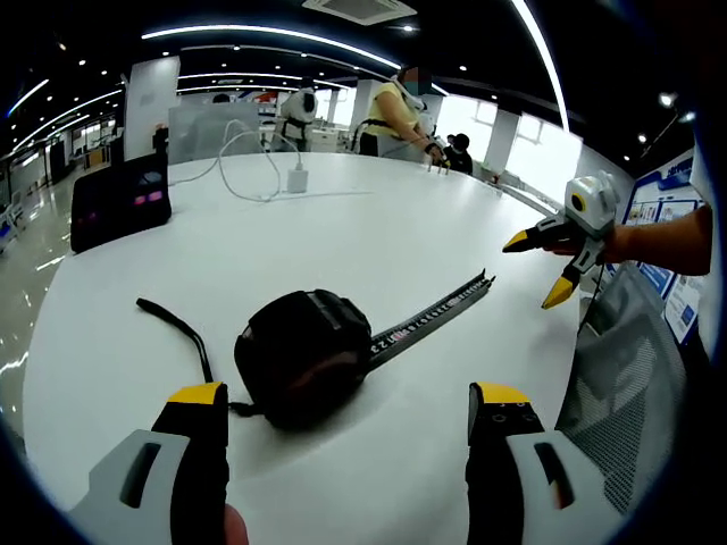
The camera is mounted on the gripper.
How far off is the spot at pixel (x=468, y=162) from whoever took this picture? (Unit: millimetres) 2369 mm
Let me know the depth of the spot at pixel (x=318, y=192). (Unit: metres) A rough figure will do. 0.56 m
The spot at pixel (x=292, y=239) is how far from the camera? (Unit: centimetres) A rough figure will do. 35 cm
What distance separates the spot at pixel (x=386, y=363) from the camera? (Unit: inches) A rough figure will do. 8 in
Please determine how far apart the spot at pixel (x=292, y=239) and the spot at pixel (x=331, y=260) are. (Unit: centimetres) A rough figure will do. 8 cm
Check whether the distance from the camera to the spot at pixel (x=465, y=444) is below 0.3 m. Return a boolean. true
